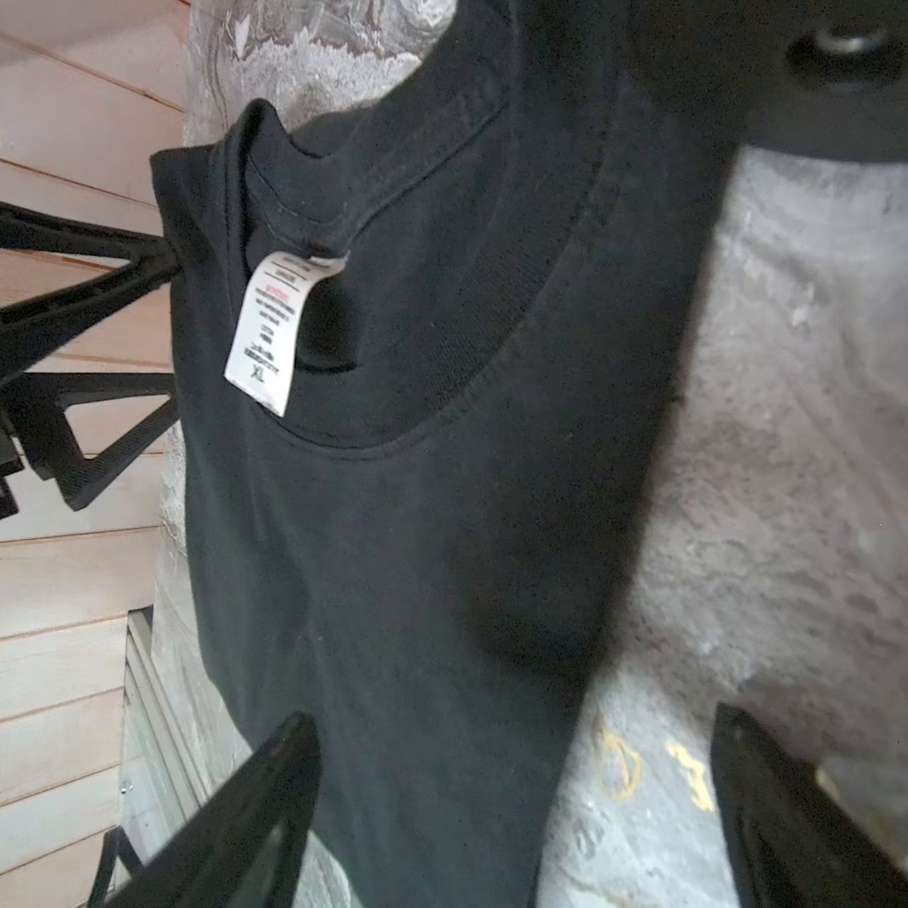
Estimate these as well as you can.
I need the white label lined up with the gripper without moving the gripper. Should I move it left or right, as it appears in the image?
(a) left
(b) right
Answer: (b)
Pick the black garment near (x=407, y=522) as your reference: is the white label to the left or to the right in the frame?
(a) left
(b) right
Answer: (a)
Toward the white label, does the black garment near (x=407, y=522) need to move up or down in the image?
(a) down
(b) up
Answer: (b)
